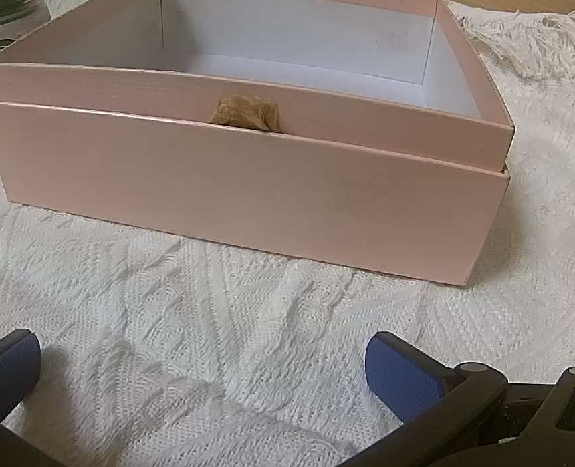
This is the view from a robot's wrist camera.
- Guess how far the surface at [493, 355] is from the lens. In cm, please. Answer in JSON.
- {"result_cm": 16.3}
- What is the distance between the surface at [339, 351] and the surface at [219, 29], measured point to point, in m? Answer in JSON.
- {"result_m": 0.251}
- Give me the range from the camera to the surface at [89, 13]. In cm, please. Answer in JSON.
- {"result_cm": 22.5}
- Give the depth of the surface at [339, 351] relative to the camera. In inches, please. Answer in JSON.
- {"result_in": 6.3}
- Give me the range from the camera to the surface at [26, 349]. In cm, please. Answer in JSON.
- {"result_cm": 12.0}
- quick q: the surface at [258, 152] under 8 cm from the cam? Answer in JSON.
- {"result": false}
